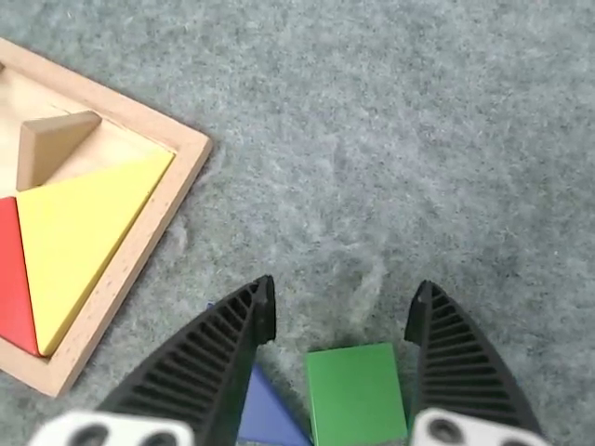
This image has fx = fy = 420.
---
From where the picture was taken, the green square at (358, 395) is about 17.1 cm away.
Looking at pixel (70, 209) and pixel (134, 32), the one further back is pixel (134, 32).
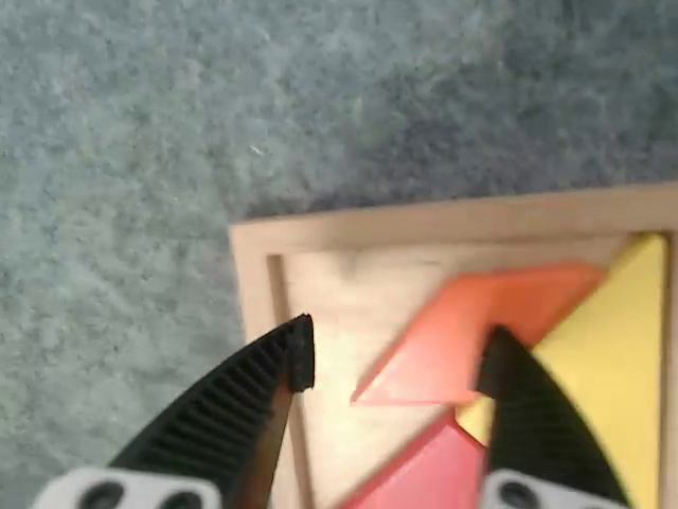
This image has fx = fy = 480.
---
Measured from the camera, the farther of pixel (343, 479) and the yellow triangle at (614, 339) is pixel (343, 479).
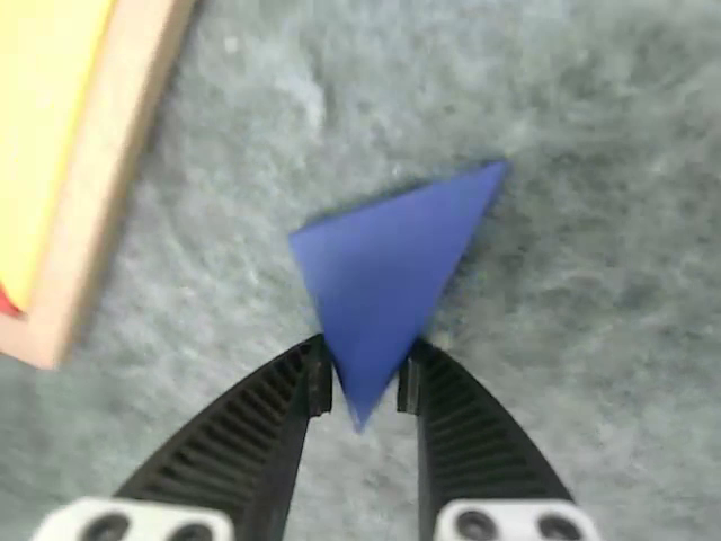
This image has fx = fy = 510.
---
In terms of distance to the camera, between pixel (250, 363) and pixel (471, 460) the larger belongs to pixel (250, 363).
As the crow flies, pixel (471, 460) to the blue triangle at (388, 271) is 4.4 cm.
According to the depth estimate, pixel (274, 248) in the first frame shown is 19.4 cm from the camera.
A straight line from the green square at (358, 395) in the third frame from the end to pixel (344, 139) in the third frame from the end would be 11.6 cm long.
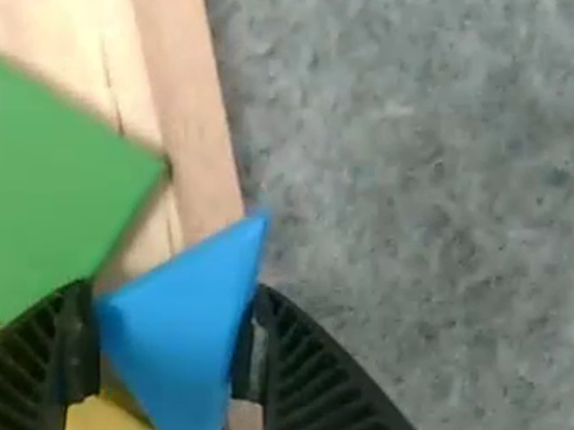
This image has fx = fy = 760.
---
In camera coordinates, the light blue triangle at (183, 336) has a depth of 12.1 cm.
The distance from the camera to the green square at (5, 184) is 13.4 cm.
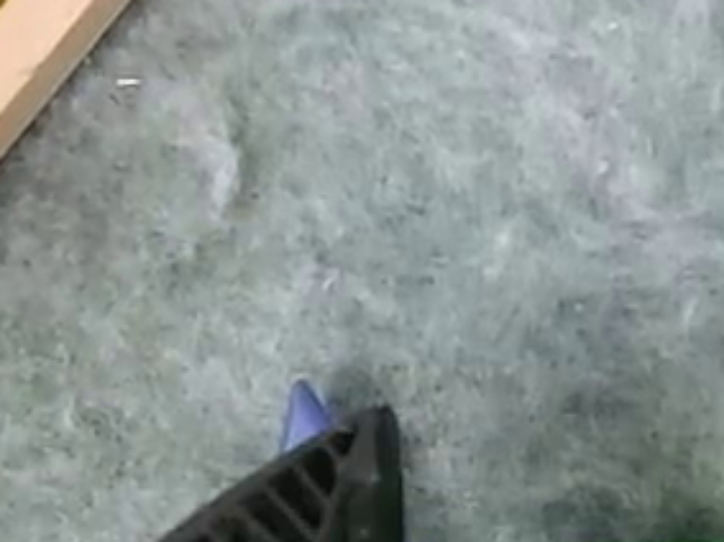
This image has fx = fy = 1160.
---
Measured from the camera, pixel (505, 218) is 17.5 cm away.
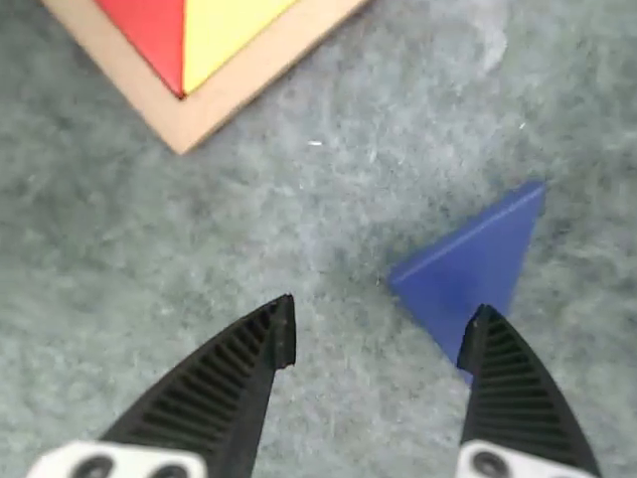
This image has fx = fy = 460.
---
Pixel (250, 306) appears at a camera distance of 15.3 cm.
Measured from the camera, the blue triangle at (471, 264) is 13.8 cm away.
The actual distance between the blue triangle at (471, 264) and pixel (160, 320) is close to 10.3 cm.
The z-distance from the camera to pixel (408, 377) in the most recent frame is 15.9 cm.
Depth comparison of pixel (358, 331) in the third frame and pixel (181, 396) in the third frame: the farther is pixel (181, 396) in the third frame.
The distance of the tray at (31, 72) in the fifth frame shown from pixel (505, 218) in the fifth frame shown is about 7.3 cm.
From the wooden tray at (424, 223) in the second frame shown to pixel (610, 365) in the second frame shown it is 6.5 cm.
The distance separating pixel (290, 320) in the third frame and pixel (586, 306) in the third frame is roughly 7.4 cm.
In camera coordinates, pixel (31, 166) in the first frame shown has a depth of 19.1 cm.
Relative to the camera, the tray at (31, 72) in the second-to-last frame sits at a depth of 17.5 cm.
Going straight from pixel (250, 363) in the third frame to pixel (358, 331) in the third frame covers 3.7 cm.
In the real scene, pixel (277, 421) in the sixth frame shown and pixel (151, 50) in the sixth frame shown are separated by 12.7 cm, point to point.
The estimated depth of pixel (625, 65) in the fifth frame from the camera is 17.6 cm.
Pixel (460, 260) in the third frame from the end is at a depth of 17.7 cm.
